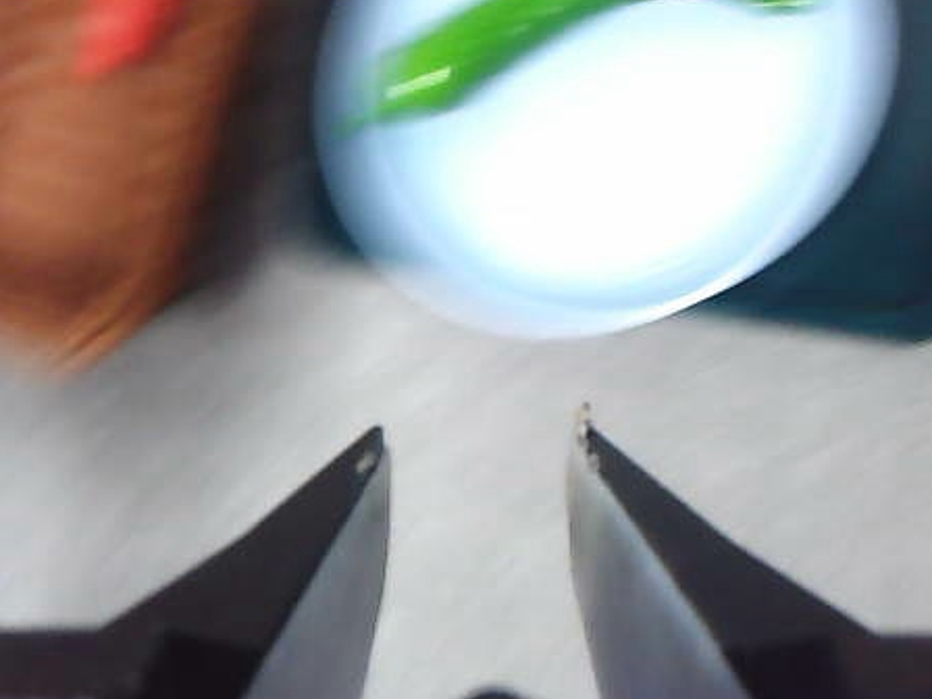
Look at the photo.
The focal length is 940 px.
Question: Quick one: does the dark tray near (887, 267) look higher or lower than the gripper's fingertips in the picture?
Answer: Higher.

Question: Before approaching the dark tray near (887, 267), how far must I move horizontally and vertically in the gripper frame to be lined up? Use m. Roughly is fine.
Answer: Right by 0.13 meters, down by 0.04 meters.

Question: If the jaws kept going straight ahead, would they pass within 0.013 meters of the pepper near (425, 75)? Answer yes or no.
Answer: No.

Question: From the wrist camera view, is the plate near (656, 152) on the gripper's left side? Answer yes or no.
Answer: No.

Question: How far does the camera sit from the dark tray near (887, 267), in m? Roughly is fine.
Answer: 0.31 meters.

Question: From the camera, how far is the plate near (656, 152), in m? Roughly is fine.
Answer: 0.35 meters.

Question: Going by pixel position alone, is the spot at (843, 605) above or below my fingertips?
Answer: Below.

